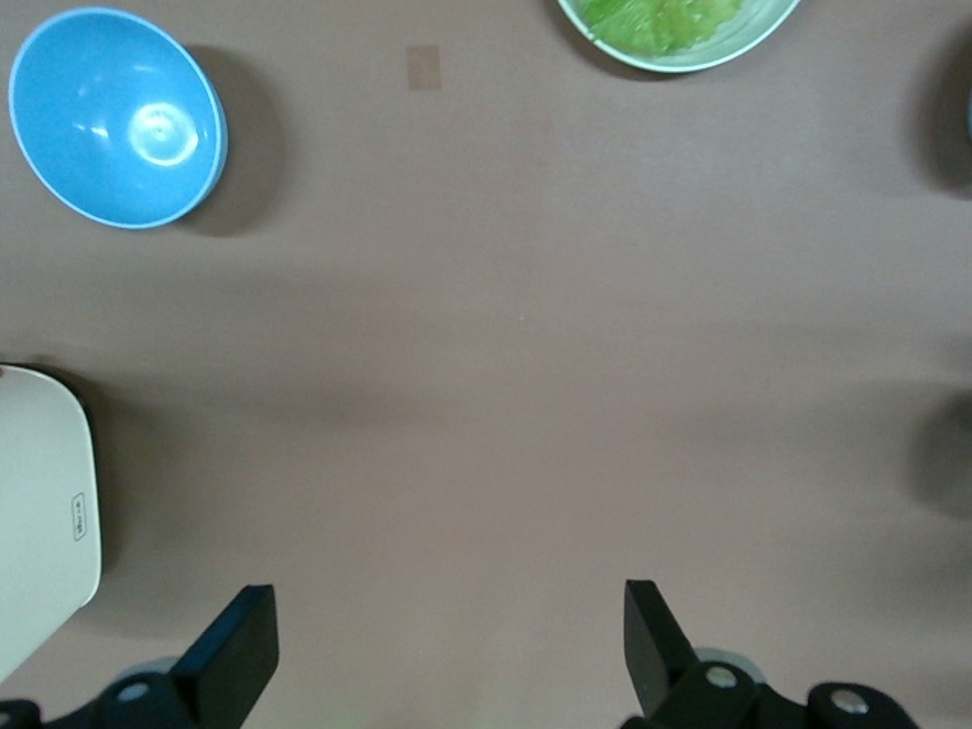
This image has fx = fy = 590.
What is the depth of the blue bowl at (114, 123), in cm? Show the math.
Physical span ≈ 13.3 cm
Edges: (47, 186), (184, 49)
Span in pixels = √((184 - 47)² + (186 - 49)²) = 194 px
Distance from the camera = focal length × physical span / span in pixels = 590 × 13.3 / 194 = 40.4 cm
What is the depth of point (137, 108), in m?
0.421
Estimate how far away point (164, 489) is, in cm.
52.1
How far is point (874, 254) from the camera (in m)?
0.473
